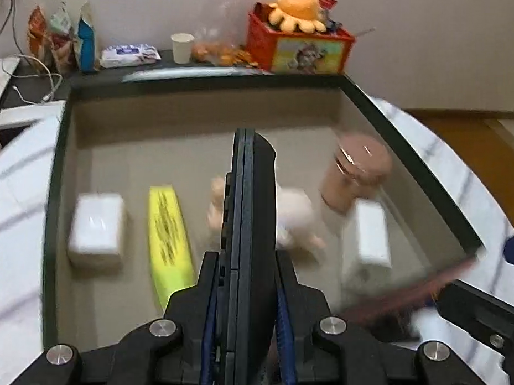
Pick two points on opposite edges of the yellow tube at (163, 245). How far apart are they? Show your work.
Physical size ≈ 2.6 cm
Endpoints: (149, 249), (187, 241)
Apparent size = sqrt((187 - 149)^2 + (249 - 241)^2) = 39 px
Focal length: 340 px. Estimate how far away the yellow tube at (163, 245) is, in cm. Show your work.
Depth = focal length * physical size / apparent size = 340 * 2.6 / 39 = 22.7 cm
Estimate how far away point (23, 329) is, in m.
0.17
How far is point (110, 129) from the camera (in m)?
0.30
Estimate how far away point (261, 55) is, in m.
1.09
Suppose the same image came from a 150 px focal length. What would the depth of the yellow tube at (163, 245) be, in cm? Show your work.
Depth = focal length * physical size / apparent size = 150 * 2.6 / 39 = 10.0 cm
